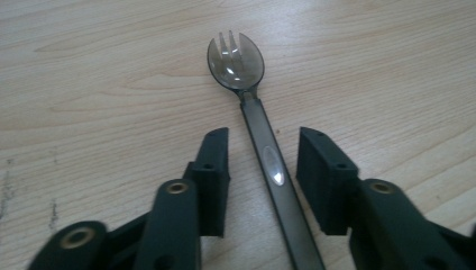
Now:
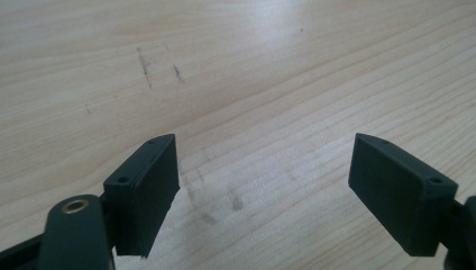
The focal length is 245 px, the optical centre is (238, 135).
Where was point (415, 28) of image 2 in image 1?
[474, 132]
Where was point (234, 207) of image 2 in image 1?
out of view
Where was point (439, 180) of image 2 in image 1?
on the gripper
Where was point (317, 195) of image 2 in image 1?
out of view
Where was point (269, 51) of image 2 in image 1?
hidden
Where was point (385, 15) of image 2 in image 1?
[420, 103]
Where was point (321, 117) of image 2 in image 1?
out of view
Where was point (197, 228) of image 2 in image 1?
out of view
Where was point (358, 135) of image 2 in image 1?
on the gripper
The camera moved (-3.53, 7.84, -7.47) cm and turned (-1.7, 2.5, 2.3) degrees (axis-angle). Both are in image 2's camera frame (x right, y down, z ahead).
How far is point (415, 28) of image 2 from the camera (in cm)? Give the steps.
In image 1: (474, 132)
Lens distortion: small
Corrected for the turn = (474, 132) rotated by (1.7, -2.5, -2.3) degrees = (454, 116)
Parallax in y = 116 - 28 = 88 px
Pixels from centre = 116 - 135 = -19 px
Depth = (focal length * move down - pixels from centre * move ahead) / parallax = (245 * 7.84 - (-19) * (-7.47)) / 88 = (1920.8 - 141.93) / 88 = 1778.87 / 88 = 20.2 cm
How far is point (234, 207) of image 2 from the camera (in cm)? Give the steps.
In image 1: out of view, so can't triangulate
Depth by eye ≈ 13.1 cm
